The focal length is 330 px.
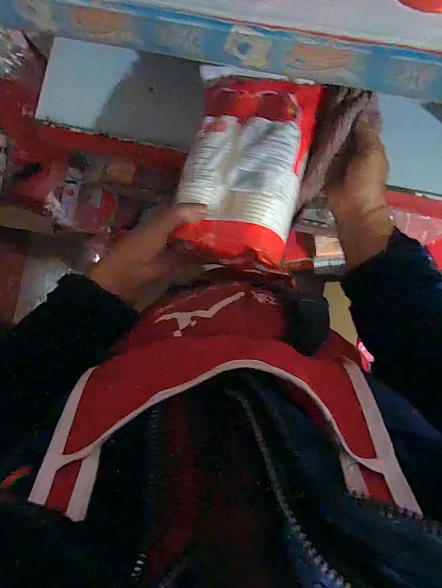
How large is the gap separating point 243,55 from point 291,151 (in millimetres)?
108

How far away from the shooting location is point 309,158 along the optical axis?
1.331 ft

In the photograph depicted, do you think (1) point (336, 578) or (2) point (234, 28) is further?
(2) point (234, 28)

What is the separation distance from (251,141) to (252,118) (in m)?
0.031

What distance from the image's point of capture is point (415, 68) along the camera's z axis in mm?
274

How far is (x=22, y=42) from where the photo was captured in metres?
0.718

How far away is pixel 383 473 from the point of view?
0.512ft

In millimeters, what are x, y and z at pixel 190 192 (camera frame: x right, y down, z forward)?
(-35, -115, 375)

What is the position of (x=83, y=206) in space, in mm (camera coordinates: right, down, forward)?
(-387, -247, 933)

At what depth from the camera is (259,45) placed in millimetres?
288

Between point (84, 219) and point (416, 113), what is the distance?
2.697 ft

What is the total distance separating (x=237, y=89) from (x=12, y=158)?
28.34 inches

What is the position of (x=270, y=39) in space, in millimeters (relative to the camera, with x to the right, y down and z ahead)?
(42, -218, 284)

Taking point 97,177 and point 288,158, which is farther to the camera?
point 97,177

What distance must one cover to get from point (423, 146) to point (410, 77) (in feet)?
1.254

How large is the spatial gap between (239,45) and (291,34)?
4.4 cm

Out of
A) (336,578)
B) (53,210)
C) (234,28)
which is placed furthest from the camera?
(53,210)

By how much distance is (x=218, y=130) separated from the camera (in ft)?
1.277

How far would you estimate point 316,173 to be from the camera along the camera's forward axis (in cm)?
39.7

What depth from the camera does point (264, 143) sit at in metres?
0.377

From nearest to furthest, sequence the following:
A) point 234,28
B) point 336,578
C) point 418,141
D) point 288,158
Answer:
1. point 336,578
2. point 234,28
3. point 288,158
4. point 418,141

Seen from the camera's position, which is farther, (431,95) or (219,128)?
(219,128)

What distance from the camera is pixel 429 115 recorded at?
56.6 cm
